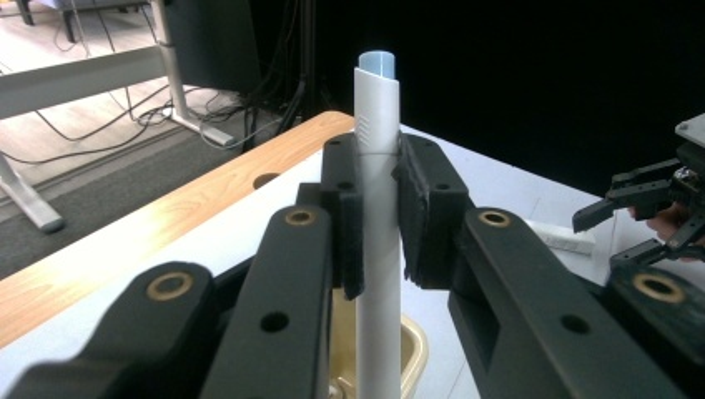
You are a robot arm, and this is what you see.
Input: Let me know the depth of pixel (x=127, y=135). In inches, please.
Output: 66.1 inches
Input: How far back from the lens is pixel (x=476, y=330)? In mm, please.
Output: 76 millimeters
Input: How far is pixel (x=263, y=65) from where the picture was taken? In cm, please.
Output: 177.8 centimeters
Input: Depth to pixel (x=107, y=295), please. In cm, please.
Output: 31.9 centimeters
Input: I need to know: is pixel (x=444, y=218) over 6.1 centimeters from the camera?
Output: yes
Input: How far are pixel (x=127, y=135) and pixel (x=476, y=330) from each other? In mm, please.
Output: 1962 millimeters
